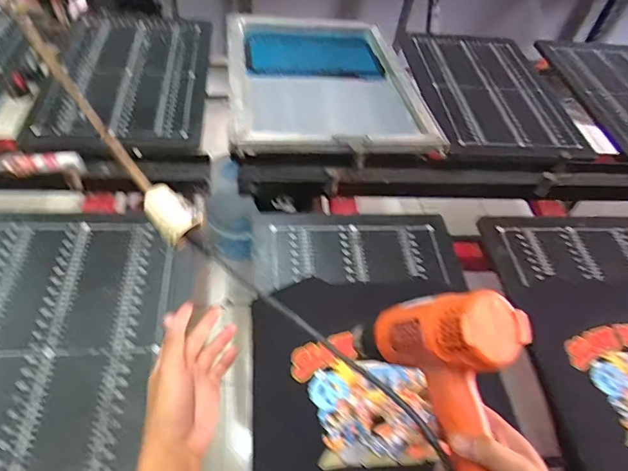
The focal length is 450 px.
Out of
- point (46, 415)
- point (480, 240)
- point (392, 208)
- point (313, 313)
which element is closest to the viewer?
point (46, 415)

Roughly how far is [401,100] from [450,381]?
0.96 metres

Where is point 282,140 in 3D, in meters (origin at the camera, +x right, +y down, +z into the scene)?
(-0.067, -0.202, 0.961)

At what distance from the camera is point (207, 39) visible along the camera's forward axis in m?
1.45

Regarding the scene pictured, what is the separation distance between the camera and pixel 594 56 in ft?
4.93

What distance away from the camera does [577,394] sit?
2.467 ft

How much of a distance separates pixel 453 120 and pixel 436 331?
0.98 meters

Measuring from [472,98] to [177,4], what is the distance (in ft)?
6.01

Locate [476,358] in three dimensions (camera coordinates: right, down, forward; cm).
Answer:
(12.9, 9.8, 36.3)

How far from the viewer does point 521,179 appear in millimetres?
1063

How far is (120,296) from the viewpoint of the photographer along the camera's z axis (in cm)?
76.9

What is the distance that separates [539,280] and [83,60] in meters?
1.27

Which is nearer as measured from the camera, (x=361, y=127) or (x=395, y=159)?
(x=395, y=159)

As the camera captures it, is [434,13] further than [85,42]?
Yes

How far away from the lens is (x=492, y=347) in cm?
36.0

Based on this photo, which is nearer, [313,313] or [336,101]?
[313,313]

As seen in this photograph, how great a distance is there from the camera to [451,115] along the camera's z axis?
1.24 meters

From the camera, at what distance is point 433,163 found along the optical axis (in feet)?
3.53

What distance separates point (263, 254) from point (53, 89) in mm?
727

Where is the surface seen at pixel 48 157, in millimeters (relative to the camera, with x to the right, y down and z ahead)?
(-549, -160, 921)

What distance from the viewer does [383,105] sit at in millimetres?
1274

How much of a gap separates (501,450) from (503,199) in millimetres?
801

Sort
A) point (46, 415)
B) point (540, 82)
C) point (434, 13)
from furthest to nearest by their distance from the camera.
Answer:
point (434, 13), point (540, 82), point (46, 415)
